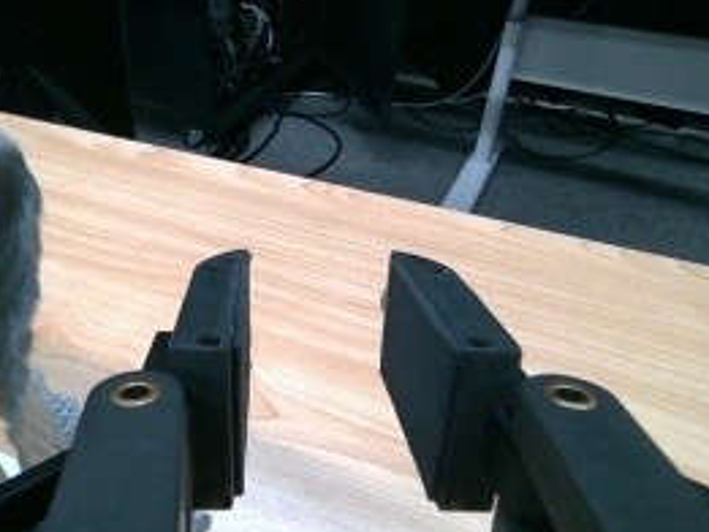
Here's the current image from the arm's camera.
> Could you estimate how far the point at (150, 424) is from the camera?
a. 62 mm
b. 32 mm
a
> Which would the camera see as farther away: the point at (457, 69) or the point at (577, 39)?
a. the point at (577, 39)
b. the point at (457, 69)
b
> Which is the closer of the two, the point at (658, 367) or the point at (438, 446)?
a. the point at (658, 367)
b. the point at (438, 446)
b
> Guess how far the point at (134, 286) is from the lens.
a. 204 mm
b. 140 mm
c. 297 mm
c
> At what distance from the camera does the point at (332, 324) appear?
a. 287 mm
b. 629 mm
a
